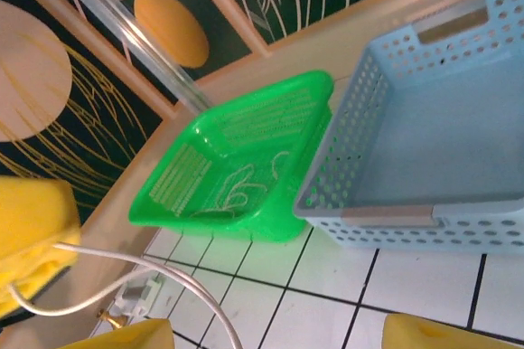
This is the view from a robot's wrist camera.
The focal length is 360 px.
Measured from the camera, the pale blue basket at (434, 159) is 39.5 cm away.
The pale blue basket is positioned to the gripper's right.
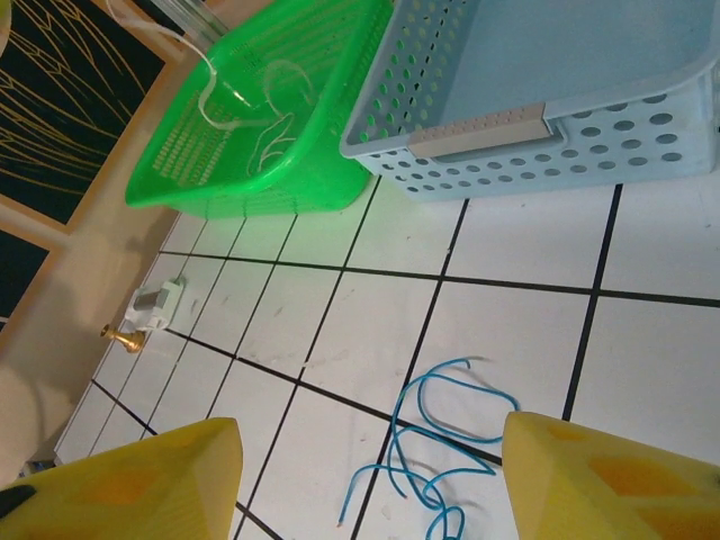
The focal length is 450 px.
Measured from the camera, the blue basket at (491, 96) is 35.4 cm away.
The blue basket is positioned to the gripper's right.
